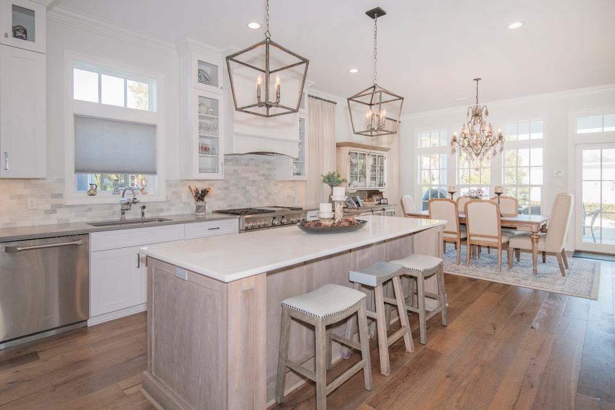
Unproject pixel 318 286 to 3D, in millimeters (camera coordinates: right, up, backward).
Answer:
(77, -565, -2312)

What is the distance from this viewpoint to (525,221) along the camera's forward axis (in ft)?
14.8

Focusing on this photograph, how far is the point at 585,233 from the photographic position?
594 centimetres

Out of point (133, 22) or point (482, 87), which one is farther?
point (482, 87)

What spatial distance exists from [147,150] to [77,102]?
78cm

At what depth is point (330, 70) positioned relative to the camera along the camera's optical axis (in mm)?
4773

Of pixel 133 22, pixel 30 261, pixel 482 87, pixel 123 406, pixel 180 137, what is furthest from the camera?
pixel 482 87

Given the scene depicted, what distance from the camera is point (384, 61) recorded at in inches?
173

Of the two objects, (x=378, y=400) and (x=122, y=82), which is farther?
(x=122, y=82)

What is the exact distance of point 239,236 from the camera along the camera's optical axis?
2.42m

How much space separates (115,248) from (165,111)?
5.62 ft

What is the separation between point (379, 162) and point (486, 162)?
214 centimetres

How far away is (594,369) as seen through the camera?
7.40 feet

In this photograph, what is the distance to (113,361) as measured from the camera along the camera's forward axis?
2.38 m

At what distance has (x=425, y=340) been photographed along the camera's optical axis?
8.57ft

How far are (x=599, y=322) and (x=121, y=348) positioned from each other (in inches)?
161

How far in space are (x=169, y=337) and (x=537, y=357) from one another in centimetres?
251

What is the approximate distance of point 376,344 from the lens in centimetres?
263

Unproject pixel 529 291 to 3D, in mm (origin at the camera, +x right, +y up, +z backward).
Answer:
(2568, -997, -3871)

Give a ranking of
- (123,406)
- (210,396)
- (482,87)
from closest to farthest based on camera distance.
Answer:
(210,396)
(123,406)
(482,87)

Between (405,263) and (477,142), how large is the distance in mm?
3444

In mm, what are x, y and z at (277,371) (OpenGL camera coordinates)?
(-181, -993, -1990)

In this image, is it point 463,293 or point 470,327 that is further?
point 463,293
